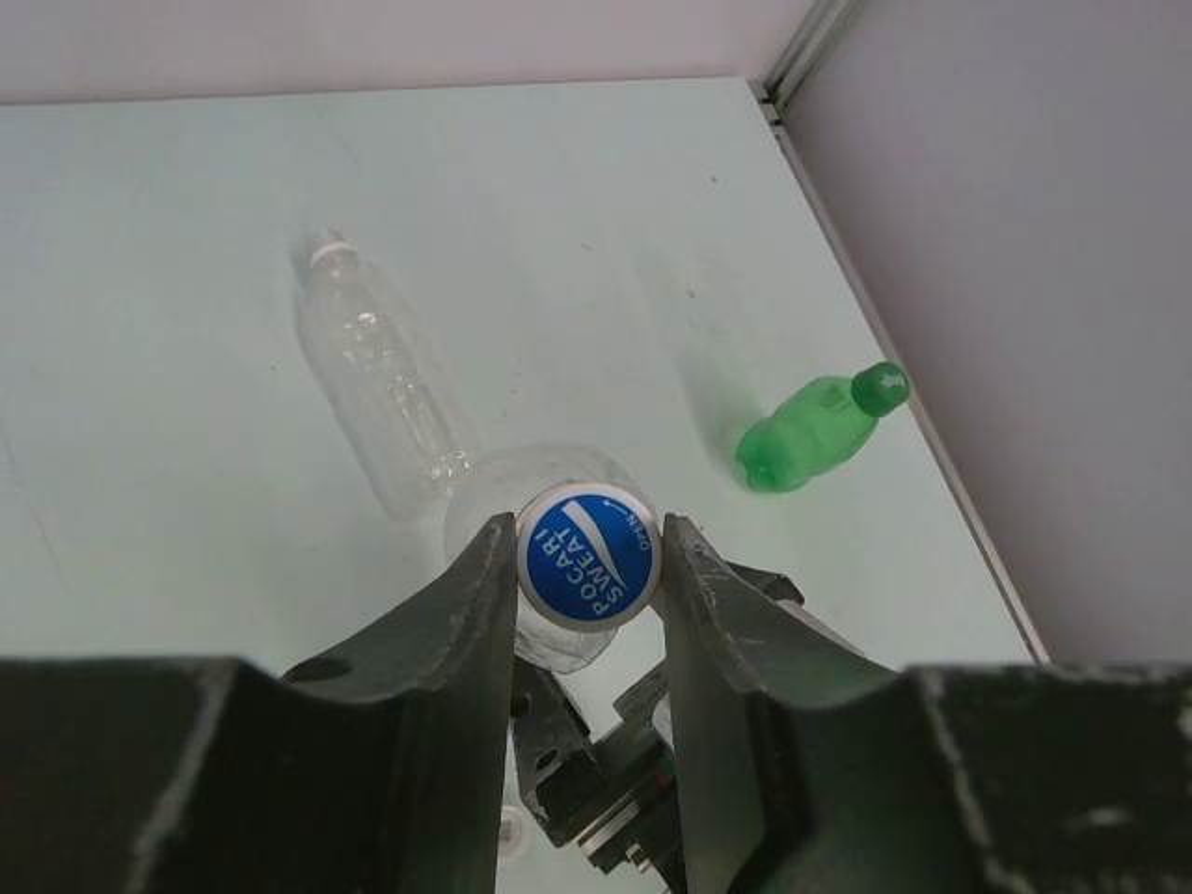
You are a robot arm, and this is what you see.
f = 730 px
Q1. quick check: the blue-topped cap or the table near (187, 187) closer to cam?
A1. the blue-topped cap

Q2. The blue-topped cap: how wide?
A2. 2.3 cm

